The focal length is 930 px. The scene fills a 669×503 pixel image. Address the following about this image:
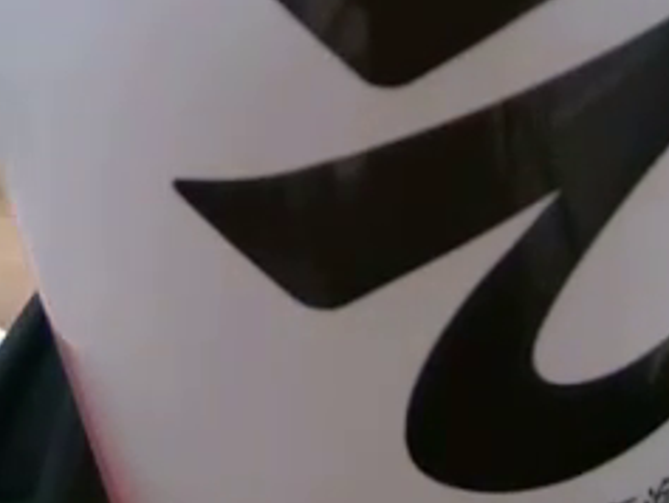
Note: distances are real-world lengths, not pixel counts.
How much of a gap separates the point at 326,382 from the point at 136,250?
1.5cm

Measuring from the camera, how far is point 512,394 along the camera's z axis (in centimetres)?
6.3

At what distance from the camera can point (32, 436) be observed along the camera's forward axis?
0.287 ft

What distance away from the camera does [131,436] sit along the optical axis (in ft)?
0.239

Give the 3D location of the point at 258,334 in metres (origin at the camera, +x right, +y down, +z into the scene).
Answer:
(-0.005, 0.006, 0.060)

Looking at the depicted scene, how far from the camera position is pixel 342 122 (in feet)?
0.171

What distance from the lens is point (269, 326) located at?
2.36 inches

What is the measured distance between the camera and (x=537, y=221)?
5.6 cm

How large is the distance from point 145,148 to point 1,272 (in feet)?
1.918

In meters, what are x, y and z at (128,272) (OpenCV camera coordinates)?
(-0.014, 0.001, 0.062)

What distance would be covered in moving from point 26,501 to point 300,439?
29mm

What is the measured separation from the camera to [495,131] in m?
0.053

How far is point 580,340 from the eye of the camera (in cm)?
6.1

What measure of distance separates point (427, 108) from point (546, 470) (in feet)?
0.098

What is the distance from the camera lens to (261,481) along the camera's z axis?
68mm

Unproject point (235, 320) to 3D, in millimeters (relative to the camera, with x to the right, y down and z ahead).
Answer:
(-7, 5, 60)

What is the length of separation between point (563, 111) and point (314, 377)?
0.023 metres
